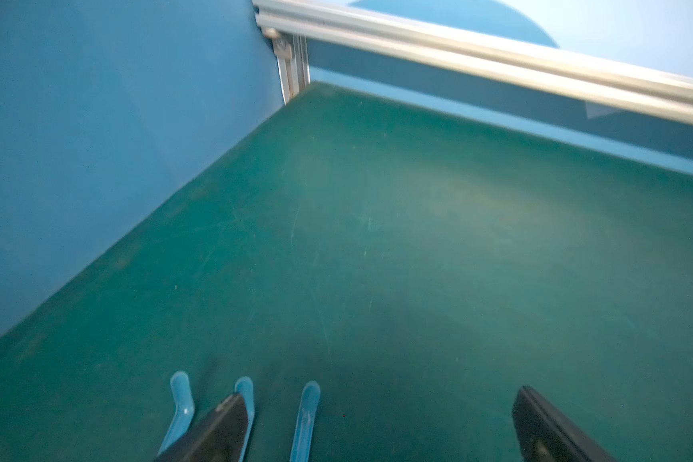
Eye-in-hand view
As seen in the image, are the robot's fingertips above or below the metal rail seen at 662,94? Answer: Below
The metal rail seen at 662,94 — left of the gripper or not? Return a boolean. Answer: False
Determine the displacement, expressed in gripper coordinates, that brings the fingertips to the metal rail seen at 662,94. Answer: Right 30.9 centimetres; up 8.3 centimetres; forward 26.2 centimetres
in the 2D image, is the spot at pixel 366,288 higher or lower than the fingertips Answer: Higher
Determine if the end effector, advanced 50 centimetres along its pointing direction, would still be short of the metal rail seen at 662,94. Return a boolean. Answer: False
